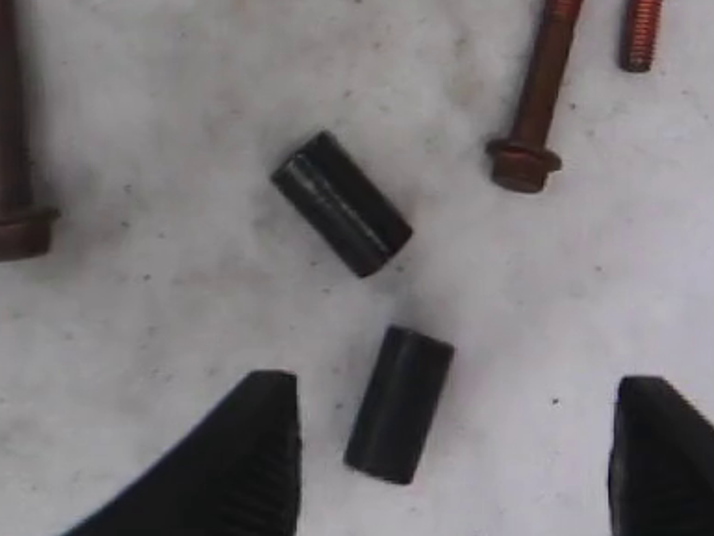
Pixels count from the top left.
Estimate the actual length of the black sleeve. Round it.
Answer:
3 cm
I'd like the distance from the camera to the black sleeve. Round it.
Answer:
21 cm
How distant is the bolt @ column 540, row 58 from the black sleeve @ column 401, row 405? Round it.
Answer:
9 cm
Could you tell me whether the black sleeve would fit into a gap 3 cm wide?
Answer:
yes
